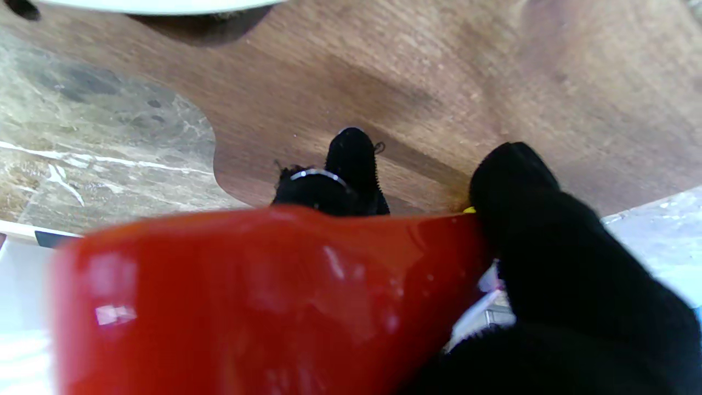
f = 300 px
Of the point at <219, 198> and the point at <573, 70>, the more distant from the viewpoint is the point at <219, 198>.
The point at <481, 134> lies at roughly 0.148 metres from the camera.
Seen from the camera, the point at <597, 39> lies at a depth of 0.101 metres.
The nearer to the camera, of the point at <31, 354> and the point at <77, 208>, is the point at <77, 208>.
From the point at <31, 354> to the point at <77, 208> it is 0.232 metres.
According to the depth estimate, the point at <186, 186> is 0.233 metres from the camera.
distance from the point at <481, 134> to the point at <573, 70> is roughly 0.044 metres
